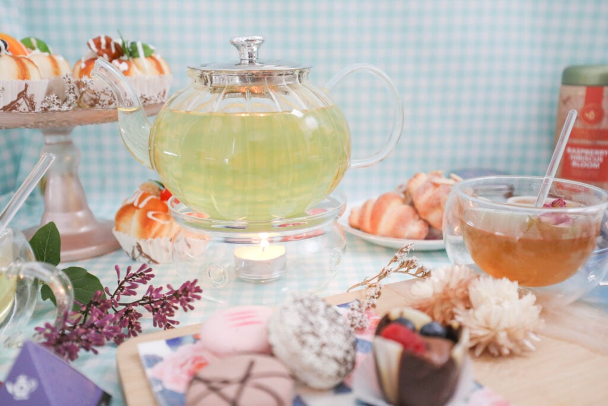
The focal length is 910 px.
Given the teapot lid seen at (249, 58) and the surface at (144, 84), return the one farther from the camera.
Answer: The surface at (144, 84).
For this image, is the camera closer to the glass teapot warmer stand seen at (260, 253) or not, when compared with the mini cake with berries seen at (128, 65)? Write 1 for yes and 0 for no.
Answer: 1
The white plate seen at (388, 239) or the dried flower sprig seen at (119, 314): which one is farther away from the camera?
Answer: The white plate.
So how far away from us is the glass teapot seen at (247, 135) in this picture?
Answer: 0.589 m.
